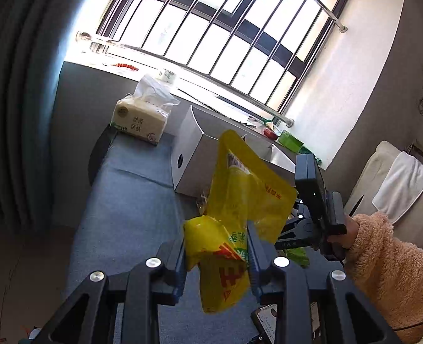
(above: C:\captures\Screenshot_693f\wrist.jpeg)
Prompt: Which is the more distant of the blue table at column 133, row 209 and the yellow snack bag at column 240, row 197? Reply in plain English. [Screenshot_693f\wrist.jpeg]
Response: The blue table lies farther out.

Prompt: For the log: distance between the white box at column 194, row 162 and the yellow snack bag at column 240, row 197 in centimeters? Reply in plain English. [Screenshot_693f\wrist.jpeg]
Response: About 22.4 centimetres, straight-line.

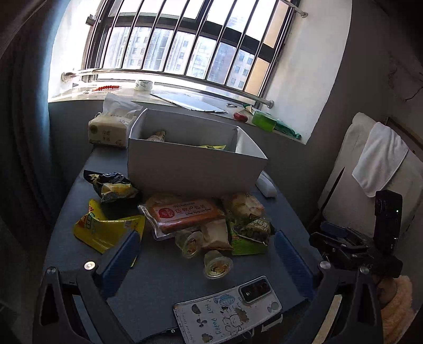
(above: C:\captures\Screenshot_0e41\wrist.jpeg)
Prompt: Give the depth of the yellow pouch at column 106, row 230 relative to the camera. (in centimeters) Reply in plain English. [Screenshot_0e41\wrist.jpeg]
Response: I'd estimate 20.1 centimetres.

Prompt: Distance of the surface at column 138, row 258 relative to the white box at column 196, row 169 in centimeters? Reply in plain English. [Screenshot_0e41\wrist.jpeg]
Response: Roughly 19.4 centimetres in a straight line.

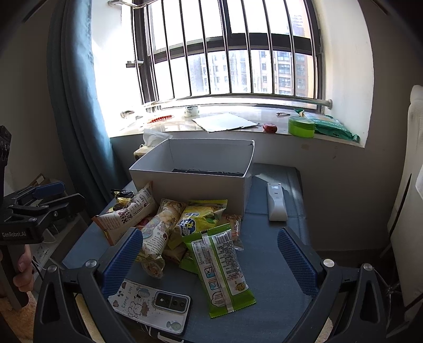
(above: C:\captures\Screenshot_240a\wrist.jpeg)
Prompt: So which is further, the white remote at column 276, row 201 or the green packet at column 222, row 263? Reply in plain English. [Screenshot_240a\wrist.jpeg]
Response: That's the white remote.

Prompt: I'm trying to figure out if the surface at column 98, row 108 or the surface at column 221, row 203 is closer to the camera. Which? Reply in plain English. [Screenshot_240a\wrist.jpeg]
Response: It's the surface at column 221, row 203.

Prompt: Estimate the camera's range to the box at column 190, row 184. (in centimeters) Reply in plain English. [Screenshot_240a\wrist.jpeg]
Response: I'd say 35.2 centimetres.

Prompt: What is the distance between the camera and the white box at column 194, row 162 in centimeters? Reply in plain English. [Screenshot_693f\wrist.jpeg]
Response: Its depth is about 32.7 centimetres.

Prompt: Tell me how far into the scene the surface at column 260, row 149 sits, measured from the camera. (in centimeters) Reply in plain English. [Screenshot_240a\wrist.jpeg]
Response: 55.8 centimetres.

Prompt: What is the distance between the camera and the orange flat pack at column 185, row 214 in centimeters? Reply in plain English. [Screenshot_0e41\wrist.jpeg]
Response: It's about 26.7 centimetres away.

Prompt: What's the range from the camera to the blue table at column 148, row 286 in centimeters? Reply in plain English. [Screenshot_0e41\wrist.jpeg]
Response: The camera is 18.3 centimetres from the blue table at column 148, row 286.

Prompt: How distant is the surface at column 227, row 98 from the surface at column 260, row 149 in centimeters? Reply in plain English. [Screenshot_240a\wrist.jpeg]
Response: Approximately 50.6 centimetres.

